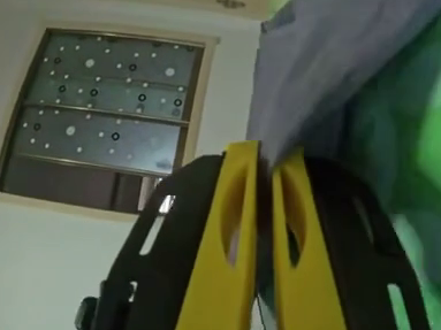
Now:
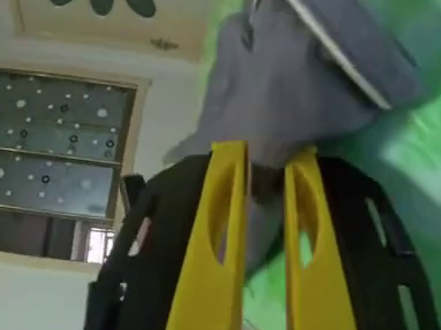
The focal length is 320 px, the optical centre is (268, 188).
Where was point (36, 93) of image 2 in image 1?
[104, 53]
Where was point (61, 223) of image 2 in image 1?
[128, 179]
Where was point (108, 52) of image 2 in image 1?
[176, 11]
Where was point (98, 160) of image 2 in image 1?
[166, 118]
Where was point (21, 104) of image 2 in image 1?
[90, 63]
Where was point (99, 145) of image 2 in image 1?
[167, 103]
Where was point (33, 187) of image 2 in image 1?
[104, 144]
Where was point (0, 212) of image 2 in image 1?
[71, 167]
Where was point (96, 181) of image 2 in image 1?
[163, 138]
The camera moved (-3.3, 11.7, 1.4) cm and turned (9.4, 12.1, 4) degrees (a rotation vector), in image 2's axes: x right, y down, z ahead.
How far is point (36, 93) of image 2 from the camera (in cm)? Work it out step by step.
Match in image 1: (104, 53)
Lens distortion: too large to triangulate
Depth by eye: about 205.0 cm
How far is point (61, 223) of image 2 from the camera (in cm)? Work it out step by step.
Match in image 1: (128, 179)
Lens distortion: too large to triangulate
Depth by eye: about 187.9 cm
